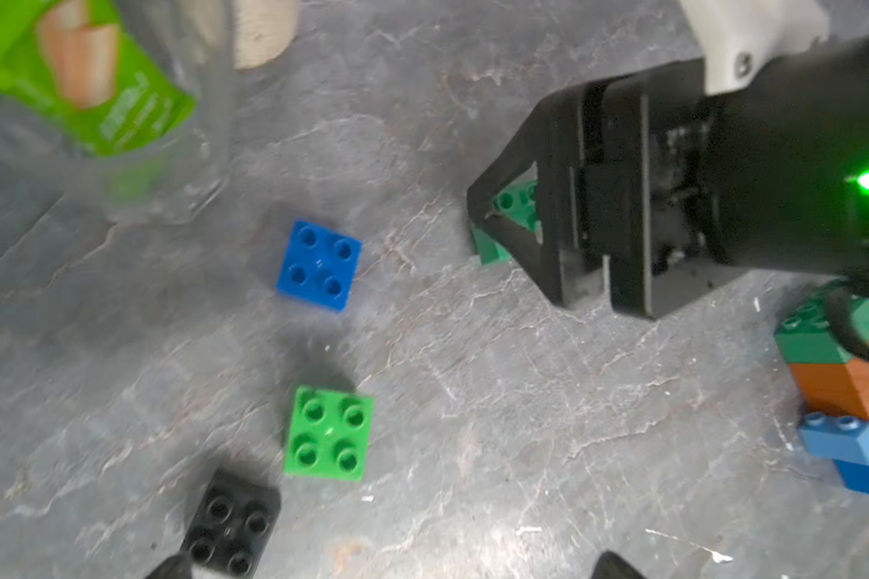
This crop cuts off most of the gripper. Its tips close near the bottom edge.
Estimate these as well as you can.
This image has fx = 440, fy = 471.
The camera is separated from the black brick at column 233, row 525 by 7.1 in.
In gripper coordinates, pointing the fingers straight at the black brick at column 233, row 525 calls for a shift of 2.5 in left and 2.5 in down.
